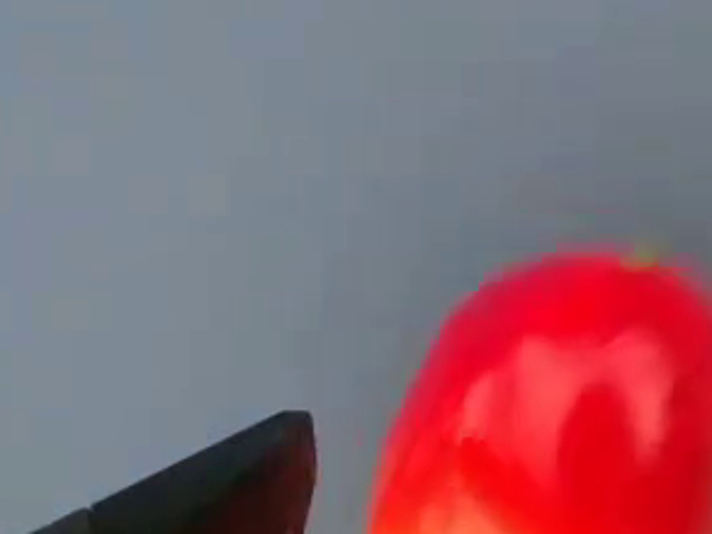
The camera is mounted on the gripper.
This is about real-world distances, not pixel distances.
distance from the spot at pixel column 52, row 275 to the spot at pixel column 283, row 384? 7.3 centimetres
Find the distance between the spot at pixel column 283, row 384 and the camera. 20.5 centimetres
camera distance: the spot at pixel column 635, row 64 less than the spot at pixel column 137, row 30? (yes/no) yes
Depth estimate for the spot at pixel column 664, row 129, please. 15.3 centimetres
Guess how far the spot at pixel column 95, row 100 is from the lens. 21.5 centimetres
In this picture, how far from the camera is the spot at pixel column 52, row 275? 23.2 centimetres
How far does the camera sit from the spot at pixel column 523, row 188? 16.8 centimetres
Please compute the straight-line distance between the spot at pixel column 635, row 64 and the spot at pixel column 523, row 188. 3.5 centimetres
